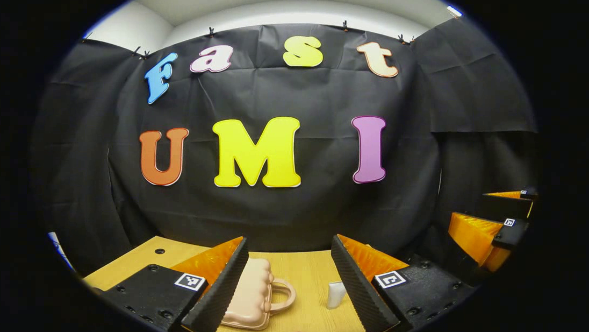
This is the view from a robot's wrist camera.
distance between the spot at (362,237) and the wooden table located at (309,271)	0.296 m
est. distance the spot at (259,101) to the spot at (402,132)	0.614 m
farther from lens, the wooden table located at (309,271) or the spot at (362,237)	The spot at (362,237)
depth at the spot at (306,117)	0.606 m
